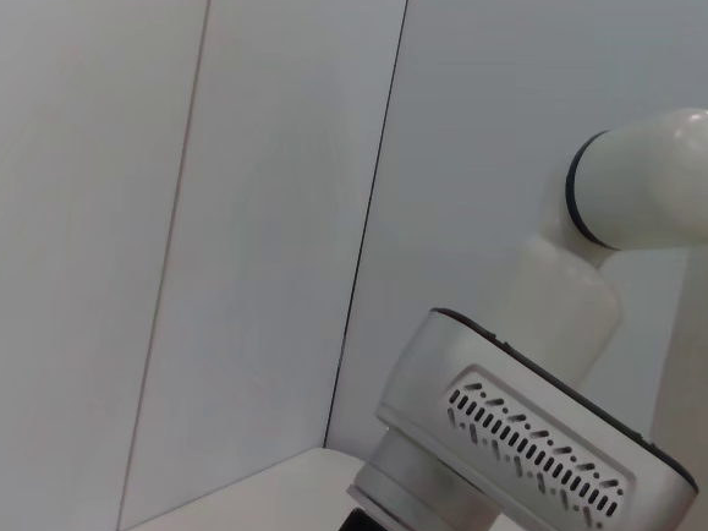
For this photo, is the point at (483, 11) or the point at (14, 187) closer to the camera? the point at (14, 187)
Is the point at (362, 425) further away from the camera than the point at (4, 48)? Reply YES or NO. YES
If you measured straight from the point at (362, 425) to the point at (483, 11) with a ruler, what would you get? approx. 55.2 centimeters
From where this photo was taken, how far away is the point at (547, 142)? approx. 90.4 centimeters
